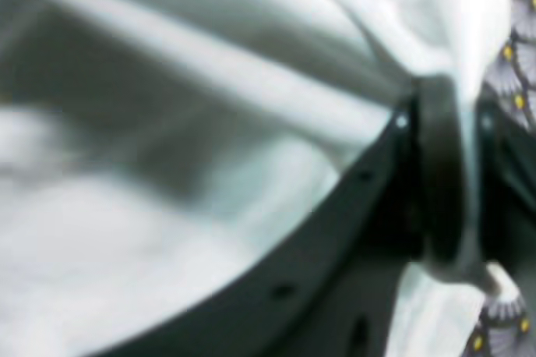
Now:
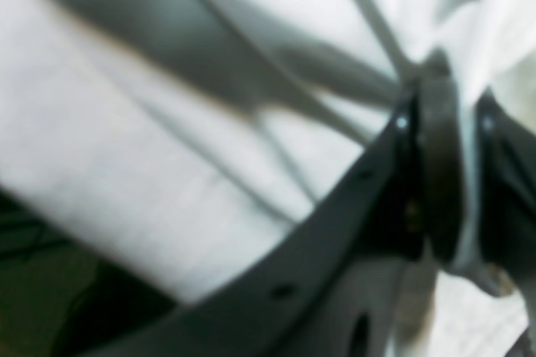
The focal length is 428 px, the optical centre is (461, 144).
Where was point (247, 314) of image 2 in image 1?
on the gripper
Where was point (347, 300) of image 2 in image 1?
on the gripper
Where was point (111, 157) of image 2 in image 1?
out of view
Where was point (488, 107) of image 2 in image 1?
on the gripper
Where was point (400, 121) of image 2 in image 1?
on the gripper
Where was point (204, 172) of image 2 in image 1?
out of view
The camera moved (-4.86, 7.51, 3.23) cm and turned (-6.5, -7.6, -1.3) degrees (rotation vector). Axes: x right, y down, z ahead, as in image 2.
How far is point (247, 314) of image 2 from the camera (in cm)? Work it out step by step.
Same point in image 1: it moves with the camera, so can't triangulate
Depth by eye ~ 5.3 cm
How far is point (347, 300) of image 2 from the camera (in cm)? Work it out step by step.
Same point in image 1: it moves with the camera, so can't triangulate
Depth by eye ~ 6.6 cm
